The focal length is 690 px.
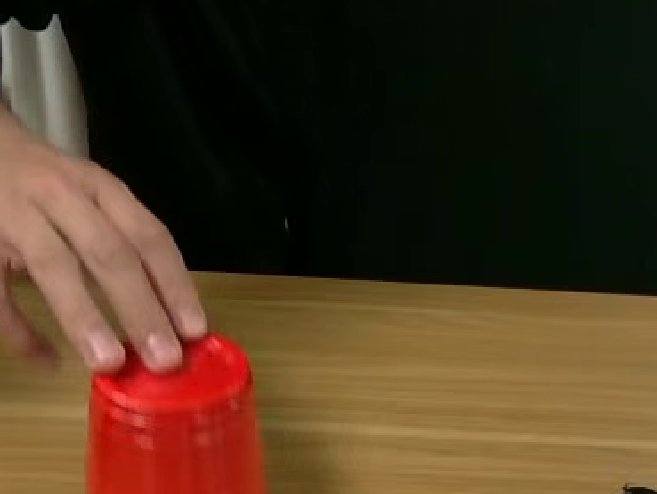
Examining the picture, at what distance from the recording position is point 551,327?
58.4 centimetres

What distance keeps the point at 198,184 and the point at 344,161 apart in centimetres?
16.2

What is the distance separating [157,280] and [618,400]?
34.8cm

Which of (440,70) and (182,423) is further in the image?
(440,70)

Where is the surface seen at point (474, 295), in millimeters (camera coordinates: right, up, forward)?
(130, -44, 633)

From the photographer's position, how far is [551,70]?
0.77 meters

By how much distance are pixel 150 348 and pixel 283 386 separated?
22.0 centimetres

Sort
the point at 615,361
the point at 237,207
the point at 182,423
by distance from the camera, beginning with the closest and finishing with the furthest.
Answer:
the point at 182,423 → the point at 615,361 → the point at 237,207

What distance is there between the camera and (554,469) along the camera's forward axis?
410 millimetres

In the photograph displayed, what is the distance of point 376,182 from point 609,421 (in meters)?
0.37

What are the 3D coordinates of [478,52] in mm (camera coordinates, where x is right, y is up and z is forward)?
(154, 201, 739)

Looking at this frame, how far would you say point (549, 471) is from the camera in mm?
407

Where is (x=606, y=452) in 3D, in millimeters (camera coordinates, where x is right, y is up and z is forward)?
(169, -125, 429)

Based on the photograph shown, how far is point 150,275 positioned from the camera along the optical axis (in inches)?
11.35

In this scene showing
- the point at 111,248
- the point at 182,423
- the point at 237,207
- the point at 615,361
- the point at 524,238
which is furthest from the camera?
the point at 524,238

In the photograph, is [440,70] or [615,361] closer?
[615,361]

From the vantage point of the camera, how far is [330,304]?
596mm

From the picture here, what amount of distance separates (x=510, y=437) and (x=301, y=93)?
0.38 meters

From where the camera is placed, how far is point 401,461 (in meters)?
0.40

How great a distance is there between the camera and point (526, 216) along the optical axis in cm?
82.6

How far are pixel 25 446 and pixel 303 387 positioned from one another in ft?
0.59

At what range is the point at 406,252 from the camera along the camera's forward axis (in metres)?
0.80

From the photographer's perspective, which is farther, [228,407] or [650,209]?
[650,209]
